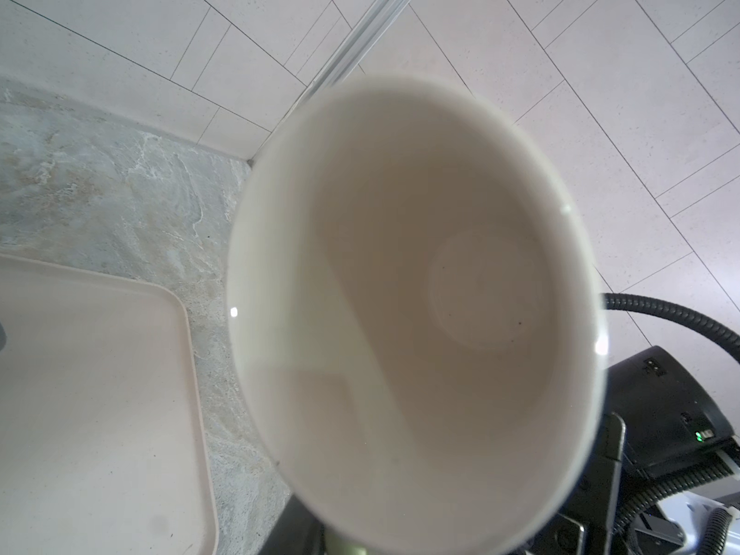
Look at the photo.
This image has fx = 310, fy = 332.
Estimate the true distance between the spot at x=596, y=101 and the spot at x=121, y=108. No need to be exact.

76 cm

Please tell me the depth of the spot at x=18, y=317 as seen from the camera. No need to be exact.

25 cm

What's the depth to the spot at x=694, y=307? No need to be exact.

51 cm

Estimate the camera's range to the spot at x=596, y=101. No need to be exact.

53 cm

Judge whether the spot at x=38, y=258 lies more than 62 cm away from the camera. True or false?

false

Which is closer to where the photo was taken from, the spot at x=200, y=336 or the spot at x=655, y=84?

the spot at x=200, y=336

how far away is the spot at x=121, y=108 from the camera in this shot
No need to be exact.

49 cm

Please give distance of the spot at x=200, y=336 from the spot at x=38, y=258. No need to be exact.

16 cm

